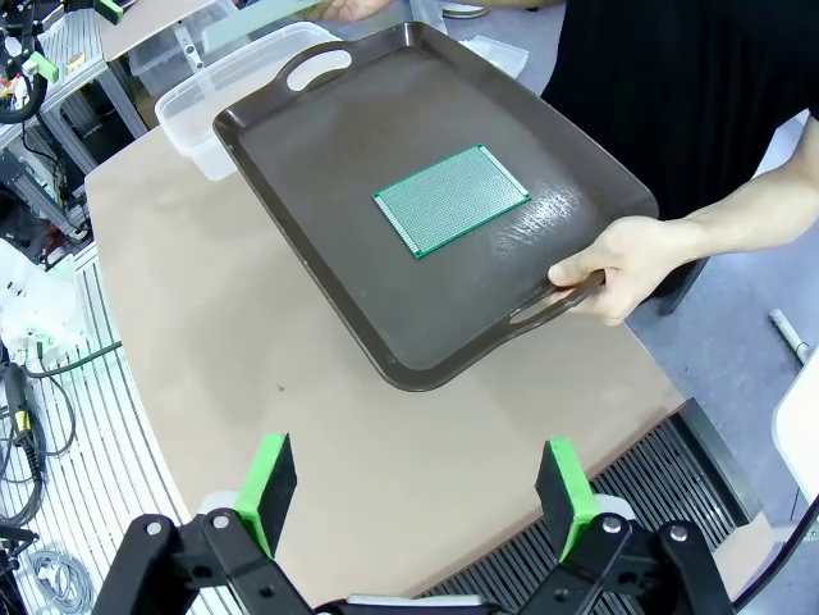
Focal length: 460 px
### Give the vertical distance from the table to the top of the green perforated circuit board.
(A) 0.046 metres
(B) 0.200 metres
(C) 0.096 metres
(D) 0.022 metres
B

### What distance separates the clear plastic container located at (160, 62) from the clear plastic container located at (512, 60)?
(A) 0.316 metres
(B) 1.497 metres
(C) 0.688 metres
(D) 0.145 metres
B

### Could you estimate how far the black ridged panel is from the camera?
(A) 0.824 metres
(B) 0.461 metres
B

